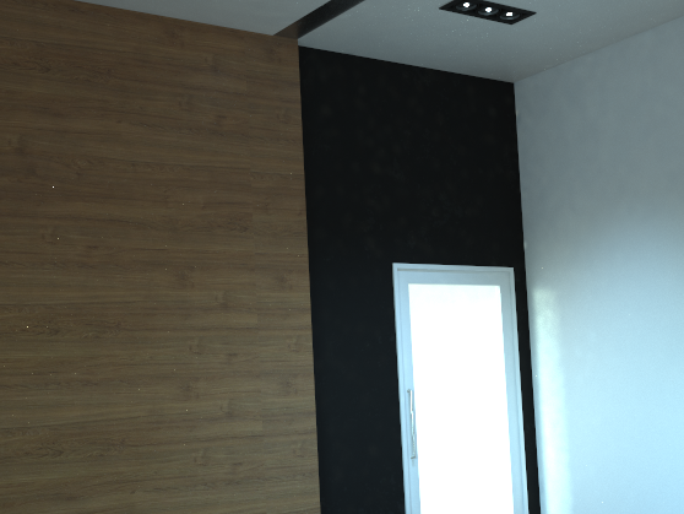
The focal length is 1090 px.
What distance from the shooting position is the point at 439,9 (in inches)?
286

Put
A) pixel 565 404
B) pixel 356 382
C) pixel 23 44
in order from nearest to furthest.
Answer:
pixel 23 44
pixel 356 382
pixel 565 404

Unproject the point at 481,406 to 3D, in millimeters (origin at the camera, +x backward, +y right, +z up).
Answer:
(-8419, 1091, -1173)

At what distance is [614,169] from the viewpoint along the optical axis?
26.4ft

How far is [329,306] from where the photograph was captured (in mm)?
7754

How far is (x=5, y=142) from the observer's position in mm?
6576

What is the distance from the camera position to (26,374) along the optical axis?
644 centimetres

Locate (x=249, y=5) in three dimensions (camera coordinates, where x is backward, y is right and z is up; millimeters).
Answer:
(-7114, -585, 1603)

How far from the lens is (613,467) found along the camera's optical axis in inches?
313

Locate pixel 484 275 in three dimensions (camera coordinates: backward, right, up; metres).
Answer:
(-8.59, 1.14, -0.15)

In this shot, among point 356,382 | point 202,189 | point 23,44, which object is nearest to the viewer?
point 23,44

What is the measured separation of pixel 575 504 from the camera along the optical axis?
8.25 metres

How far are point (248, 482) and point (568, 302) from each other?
2.94 meters

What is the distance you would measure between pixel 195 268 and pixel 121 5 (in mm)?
1706

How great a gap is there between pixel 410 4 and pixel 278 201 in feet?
5.19

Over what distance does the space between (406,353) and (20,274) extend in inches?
114

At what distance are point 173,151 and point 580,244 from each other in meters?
3.20

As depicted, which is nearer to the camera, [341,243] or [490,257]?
[341,243]

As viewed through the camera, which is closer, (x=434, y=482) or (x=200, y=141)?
(x=200, y=141)

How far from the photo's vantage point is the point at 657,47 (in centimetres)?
776

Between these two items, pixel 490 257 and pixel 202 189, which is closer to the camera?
pixel 202 189

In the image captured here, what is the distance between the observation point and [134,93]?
7065mm

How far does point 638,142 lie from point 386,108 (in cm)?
189
